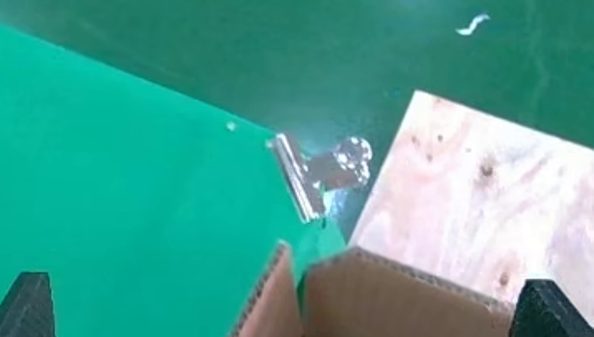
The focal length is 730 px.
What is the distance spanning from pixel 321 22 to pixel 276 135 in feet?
0.357

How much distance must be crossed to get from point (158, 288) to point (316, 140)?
16.3 cm

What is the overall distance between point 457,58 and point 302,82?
120 millimetres

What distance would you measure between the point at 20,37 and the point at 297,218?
28.6 centimetres

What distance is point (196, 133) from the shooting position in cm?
56.3

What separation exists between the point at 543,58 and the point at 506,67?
2.8 cm

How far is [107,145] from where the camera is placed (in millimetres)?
563

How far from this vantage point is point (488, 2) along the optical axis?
60.1cm

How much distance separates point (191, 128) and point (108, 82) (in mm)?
83

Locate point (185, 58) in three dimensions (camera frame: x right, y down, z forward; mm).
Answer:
(-92, -87, 595)

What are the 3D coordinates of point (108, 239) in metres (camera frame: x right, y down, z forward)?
(-0.141, 0.053, 0.531)

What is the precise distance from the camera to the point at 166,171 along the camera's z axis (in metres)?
0.551

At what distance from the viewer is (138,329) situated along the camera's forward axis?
50.0cm

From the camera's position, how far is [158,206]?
0.539 metres

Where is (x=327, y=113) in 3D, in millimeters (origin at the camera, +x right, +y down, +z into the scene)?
(22, -41, 570)

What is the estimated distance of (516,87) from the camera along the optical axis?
0.569m

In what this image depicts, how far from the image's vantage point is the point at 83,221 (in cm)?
53.9

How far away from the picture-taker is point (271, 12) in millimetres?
608
